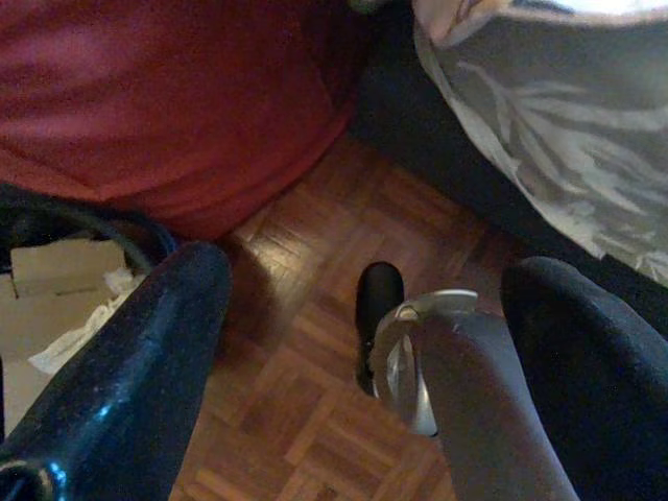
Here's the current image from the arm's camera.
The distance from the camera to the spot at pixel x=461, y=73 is 351 millimetres.
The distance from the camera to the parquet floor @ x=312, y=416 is 636 millimetres.
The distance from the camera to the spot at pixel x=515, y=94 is 328 millimetres.
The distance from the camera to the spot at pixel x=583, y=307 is 72 millimetres.
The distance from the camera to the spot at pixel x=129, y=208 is 411 millimetres.
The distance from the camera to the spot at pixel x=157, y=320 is 65 millimetres.
